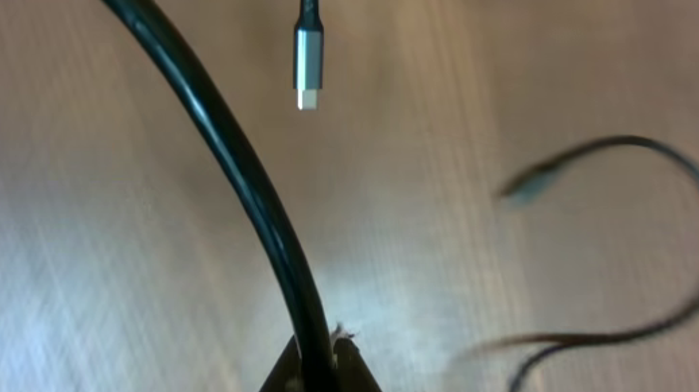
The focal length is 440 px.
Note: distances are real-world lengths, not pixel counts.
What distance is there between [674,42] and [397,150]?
175mm

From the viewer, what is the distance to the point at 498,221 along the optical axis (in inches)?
9.74

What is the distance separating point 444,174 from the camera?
241mm

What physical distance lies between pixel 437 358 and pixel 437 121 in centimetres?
13.1

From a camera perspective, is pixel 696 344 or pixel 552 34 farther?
pixel 696 344

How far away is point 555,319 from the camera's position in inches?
10.03

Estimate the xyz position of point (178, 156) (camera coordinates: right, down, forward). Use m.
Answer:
(-0.087, -0.020, 0.220)

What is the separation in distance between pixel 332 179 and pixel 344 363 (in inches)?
6.28

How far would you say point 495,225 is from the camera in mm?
247

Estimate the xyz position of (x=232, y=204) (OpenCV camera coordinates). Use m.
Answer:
(-0.061, 0.004, 0.225)

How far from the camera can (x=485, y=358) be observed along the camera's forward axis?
0.25m

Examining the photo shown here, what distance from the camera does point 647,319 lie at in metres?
0.26

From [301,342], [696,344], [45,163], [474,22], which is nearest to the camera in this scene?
[301,342]

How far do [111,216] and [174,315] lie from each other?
0.198 feet

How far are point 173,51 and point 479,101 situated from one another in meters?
0.20

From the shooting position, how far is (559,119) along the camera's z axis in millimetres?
251

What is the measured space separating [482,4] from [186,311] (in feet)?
0.75

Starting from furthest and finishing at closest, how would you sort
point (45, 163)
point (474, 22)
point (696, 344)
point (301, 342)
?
point (696, 344) → point (474, 22) → point (45, 163) → point (301, 342)

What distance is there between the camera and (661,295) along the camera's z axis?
26.5 centimetres

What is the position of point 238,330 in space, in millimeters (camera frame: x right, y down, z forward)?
(-59, 71, 227)

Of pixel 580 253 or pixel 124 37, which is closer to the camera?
pixel 124 37

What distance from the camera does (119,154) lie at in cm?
21.5
